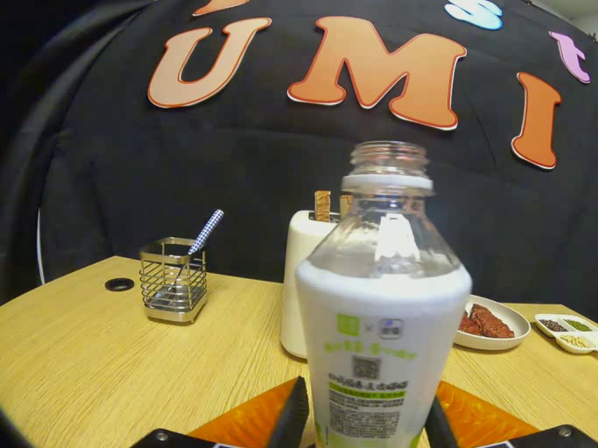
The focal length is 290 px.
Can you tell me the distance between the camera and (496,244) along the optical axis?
0.512 m

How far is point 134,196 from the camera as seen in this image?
0.570m

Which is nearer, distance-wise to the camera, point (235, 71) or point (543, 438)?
point (543, 438)

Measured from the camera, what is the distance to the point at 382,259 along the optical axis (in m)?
0.076

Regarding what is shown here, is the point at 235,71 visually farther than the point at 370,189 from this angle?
Yes

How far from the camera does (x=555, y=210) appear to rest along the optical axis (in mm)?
492

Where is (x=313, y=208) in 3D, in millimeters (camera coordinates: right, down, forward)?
(25, -32, 528)

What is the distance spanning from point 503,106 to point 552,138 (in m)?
0.175

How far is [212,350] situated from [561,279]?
0.815 m

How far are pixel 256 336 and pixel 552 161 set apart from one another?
0.759 metres

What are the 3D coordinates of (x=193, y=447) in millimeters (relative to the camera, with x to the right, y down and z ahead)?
(-44, 82, 63)

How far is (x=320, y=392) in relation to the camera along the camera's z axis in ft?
0.287

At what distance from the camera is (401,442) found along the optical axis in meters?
0.078

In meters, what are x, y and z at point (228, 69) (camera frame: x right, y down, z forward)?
(-0.170, -0.379, 0.517)

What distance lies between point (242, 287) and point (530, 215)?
0.636 meters

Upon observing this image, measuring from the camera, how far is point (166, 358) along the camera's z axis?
0.244 metres

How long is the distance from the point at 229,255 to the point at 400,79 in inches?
20.57

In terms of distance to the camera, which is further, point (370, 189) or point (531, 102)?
point (531, 102)

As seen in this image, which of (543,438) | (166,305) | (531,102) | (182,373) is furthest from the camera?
(531,102)

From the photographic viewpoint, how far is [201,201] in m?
0.553

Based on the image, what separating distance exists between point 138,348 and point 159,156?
45.2 centimetres

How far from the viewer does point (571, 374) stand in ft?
0.589

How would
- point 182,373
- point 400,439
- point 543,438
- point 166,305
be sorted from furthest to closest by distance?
point 166,305, point 182,373, point 400,439, point 543,438
